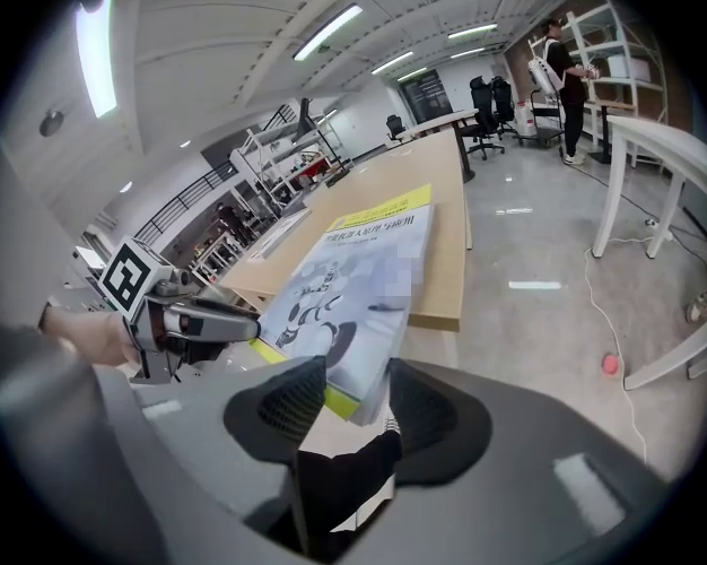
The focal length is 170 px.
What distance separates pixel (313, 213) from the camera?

around 567 mm

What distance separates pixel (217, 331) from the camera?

around 155 mm

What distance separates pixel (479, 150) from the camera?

around 2003 mm

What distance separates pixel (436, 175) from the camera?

around 273 mm

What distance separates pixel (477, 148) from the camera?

around 1799 mm

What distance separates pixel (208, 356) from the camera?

around 174 mm

